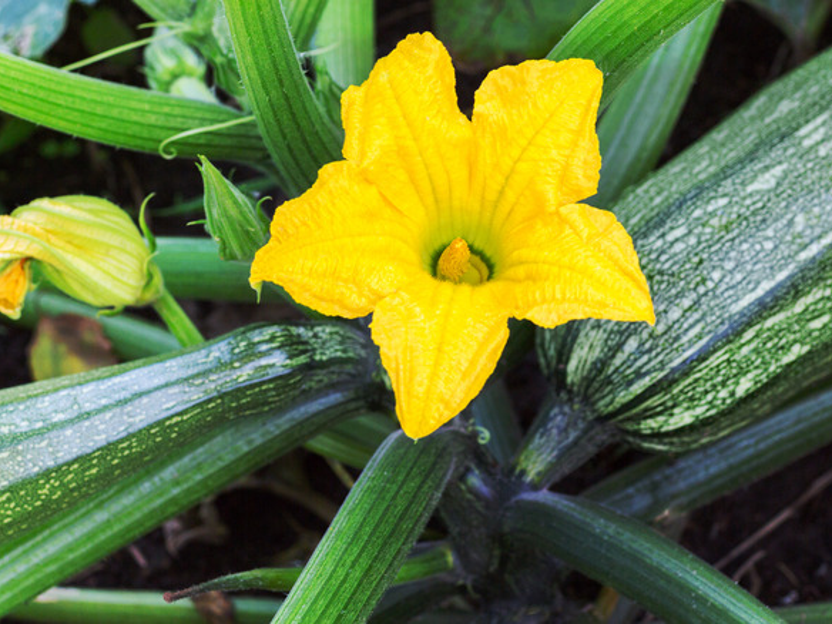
What's the depth to the green flower bud near <232, 217>? Give it in cm. A rough figure will do. Answer: 53 centimetres
The flower petal near <411, 130> is how far from the camera? Give it in cm. A rough figure will do. Answer: 50 centimetres
depth from camera for the striped zucchini near <67, 443>
Give it in cm. A rough figure will do. Answer: 56 centimetres
Compute the depth of the unopened flower bud near <63, 255> in camera coordinates. Give it in cm. A rough figure will do. Answer: 57 centimetres
Work out whether the spot at pixel <405, 221> or the spot at pixel <819, 160> is the more distant one. Answer: the spot at pixel <819, 160>
How far is the unopened flower bud near <63, 255> located from the flower petal near <411, 130>? Give it in cm. A rough figure will do. Answer: 14 centimetres
In this photo, does the spot at pixel <245, 348> lie less than 40 centimetres from the point the shot was taken from? Return a boolean. Answer: false
